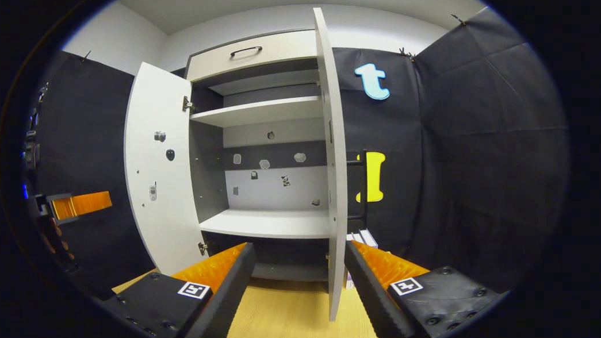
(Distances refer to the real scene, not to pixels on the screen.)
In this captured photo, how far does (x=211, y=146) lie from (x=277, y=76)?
0.407 m

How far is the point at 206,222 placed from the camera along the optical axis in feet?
1.931

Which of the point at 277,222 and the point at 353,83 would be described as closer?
the point at 277,222

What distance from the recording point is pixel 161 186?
40.7 centimetres

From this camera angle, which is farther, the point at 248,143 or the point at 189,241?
the point at 248,143

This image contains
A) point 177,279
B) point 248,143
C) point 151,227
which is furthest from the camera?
point 248,143

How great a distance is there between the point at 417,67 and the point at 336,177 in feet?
3.276

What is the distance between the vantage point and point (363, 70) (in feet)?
2.435

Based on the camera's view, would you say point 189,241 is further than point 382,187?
No

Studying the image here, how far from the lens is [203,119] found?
22.60 inches

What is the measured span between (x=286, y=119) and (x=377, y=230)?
0.728m

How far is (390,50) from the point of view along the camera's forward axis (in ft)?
2.552

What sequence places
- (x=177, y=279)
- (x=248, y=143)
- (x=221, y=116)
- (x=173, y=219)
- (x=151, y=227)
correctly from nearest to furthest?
(x=177, y=279)
(x=151, y=227)
(x=173, y=219)
(x=221, y=116)
(x=248, y=143)

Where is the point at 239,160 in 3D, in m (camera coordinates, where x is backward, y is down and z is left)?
(-0.762, -0.039, 0.262)

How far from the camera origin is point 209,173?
0.655 metres

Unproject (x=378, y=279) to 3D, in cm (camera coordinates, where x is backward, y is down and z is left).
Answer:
(-8.5, 7.7, -4.8)

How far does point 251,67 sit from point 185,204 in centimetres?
55.2

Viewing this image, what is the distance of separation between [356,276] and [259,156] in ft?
2.259

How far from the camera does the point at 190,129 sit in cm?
54.6

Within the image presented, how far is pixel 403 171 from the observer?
2.544ft

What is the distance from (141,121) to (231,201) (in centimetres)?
55.8

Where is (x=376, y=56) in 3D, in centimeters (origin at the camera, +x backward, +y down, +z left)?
(-73.5, -66.0, -40.4)

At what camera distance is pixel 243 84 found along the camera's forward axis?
0.652m
